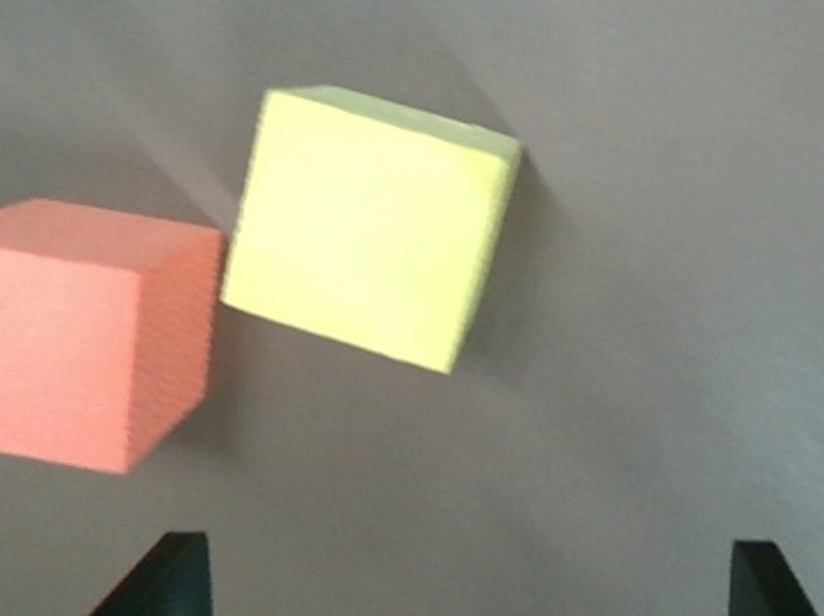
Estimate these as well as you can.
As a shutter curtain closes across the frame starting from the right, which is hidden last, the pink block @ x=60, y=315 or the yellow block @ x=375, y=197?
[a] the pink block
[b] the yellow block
a
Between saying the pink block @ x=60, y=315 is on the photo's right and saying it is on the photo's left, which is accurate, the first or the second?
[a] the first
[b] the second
b
